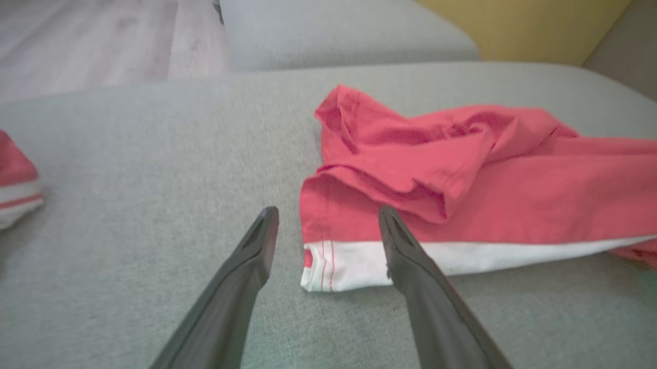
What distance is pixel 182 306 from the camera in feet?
0.421

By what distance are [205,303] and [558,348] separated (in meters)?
0.189

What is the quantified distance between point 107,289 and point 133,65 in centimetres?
132.1

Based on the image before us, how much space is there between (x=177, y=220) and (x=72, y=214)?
7.0 centimetres

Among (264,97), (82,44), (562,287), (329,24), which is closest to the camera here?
(562,287)

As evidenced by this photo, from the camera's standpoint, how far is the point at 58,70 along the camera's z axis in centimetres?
97.6

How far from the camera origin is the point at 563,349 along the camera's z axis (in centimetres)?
13.6

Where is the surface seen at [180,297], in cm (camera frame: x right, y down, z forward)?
(-7.9, 5.4, 13.0)

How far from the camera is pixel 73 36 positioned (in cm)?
119.4

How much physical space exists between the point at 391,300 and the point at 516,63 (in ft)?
1.630

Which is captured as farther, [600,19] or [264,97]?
[600,19]

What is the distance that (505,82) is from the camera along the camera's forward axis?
34.4 cm

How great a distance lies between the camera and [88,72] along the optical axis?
98.2 cm

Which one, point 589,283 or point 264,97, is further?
point 264,97

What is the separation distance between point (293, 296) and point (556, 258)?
150 mm

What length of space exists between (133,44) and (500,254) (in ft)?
5.478

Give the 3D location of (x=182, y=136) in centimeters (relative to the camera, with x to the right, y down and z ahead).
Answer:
(-12.5, -5.1, 21.2)

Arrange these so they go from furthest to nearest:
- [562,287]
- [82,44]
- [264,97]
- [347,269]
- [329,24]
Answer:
1. [82,44]
2. [329,24]
3. [264,97]
4. [562,287]
5. [347,269]

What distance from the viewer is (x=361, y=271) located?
13.3cm

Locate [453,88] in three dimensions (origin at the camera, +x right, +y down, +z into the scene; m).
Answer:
(0.157, -0.134, 0.310)

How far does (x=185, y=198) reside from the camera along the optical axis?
0.555 ft

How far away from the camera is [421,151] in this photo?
15.4cm

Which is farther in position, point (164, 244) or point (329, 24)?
point (329, 24)
